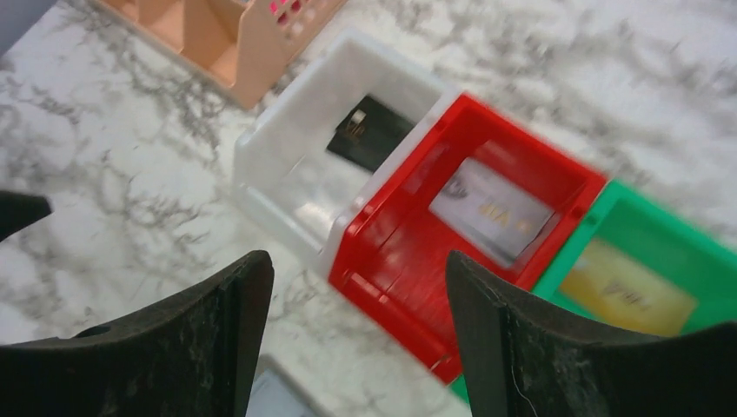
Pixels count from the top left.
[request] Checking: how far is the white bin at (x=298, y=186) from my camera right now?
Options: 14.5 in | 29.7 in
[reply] 14.5 in
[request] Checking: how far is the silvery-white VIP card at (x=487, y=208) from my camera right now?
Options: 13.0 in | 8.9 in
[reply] 13.0 in
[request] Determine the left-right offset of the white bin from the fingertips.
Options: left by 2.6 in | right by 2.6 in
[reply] left by 2.6 in
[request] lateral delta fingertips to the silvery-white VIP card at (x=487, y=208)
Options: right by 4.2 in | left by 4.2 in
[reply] right by 4.2 in
